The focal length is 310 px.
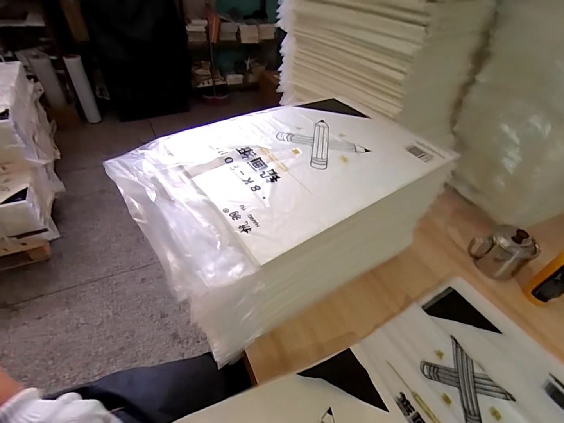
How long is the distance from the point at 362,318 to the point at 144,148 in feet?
1.55

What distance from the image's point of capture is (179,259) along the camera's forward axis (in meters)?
0.30

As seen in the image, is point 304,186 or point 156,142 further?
point 156,142

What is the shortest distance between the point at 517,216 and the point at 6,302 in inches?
71.65

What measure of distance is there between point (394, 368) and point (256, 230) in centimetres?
36.5

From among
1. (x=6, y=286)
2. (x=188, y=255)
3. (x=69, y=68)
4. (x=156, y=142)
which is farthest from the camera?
(x=69, y=68)

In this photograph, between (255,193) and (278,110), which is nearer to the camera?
(255,193)

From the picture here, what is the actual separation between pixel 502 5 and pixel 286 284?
0.69 m

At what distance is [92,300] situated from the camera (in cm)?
135.9

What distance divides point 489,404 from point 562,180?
1.560 ft

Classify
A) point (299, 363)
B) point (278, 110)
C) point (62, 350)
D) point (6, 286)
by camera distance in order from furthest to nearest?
point (6, 286) → point (62, 350) → point (278, 110) → point (299, 363)

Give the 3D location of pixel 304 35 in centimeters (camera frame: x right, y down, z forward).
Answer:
(5.6, -44.0, 76.3)

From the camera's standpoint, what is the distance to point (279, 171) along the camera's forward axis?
16.12 inches

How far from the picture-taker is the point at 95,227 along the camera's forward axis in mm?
1673

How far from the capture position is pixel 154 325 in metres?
1.31

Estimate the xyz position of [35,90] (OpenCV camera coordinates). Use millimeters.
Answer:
(-1406, -693, 1741)

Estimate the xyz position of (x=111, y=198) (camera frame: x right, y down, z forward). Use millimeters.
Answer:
(-1033, -81, 1857)

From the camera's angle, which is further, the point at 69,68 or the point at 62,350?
the point at 69,68

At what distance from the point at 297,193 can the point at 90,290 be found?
1.40m

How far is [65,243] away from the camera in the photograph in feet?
5.14

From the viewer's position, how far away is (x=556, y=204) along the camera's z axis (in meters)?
0.72

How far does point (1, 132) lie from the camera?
1.24m

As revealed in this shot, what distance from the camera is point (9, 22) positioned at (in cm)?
176.0
